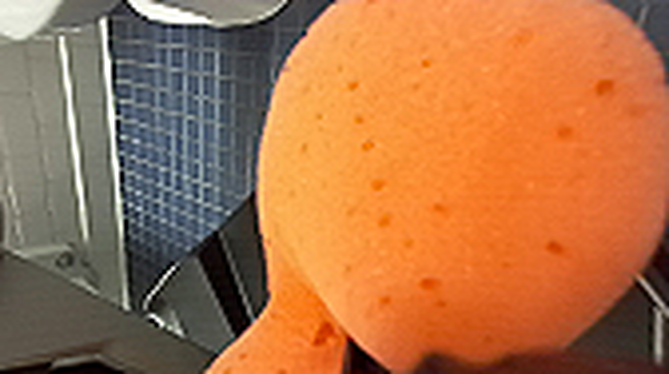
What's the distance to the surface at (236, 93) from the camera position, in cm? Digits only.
71.9
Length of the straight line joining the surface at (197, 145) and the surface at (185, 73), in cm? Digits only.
16.3
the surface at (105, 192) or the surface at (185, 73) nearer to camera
surface at (185, 73)
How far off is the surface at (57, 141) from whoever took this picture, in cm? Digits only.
91.1
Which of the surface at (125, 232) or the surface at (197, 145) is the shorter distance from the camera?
surface at (197, 145)
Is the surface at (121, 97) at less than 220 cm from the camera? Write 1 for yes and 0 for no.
1
